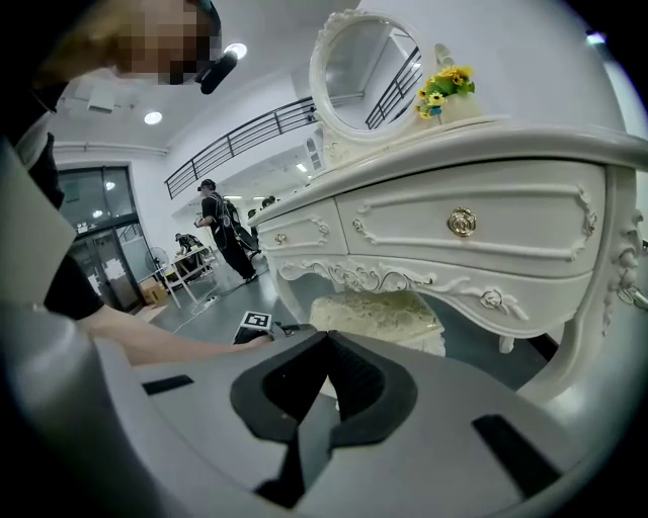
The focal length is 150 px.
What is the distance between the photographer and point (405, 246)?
21.5 centimetres

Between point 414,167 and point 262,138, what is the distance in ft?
15.383

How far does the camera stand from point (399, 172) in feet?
0.546

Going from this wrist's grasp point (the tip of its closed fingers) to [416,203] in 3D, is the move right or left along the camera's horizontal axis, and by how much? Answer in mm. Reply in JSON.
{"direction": "right", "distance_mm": 123}

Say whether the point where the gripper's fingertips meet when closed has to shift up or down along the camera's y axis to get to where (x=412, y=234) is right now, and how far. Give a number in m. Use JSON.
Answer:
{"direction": "up", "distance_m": 0.086}

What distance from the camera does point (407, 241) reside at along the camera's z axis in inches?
8.19

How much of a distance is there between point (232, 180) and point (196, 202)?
1607mm

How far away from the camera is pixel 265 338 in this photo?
0.907 feet

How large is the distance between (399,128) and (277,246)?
572mm

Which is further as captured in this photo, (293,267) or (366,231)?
(293,267)

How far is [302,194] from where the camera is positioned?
30.2 cm

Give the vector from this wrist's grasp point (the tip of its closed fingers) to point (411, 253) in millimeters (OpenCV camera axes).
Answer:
(133, -59, 105)

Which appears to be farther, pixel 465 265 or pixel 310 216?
pixel 310 216

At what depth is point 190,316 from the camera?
5.161ft

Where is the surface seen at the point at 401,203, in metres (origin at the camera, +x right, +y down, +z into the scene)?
(0.102, -0.073, 0.193)

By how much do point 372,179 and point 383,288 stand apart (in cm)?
18.9

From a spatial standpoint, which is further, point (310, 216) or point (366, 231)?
point (310, 216)

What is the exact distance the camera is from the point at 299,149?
134.41 inches

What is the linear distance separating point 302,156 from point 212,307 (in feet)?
13.695

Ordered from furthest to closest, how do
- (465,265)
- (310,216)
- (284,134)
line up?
1. (284,134)
2. (310,216)
3. (465,265)

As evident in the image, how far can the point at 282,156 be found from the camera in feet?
11.564

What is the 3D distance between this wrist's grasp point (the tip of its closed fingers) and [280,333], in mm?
239

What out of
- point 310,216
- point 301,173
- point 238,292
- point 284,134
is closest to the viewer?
point 310,216

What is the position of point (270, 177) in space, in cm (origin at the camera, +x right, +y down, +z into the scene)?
(-185.4, -264.5, 459.7)

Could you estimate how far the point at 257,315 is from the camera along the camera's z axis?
337 millimetres

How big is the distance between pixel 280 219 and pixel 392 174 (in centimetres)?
30.9

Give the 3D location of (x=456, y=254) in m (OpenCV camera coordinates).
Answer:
(0.158, -0.004, 0.156)
